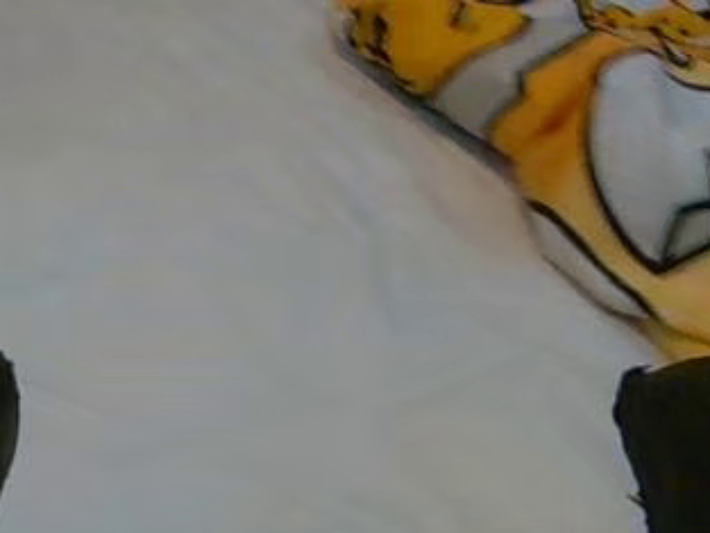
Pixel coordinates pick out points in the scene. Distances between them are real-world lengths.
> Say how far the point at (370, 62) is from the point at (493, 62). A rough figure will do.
11 cm
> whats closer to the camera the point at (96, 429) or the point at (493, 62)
The point at (96, 429)
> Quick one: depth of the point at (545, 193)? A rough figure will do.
46 cm
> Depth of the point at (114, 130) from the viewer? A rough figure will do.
52 cm
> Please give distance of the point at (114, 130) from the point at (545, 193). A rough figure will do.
24 cm
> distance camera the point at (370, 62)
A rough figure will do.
61 cm
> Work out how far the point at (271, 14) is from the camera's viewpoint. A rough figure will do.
68 cm
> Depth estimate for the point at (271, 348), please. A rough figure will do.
39 cm
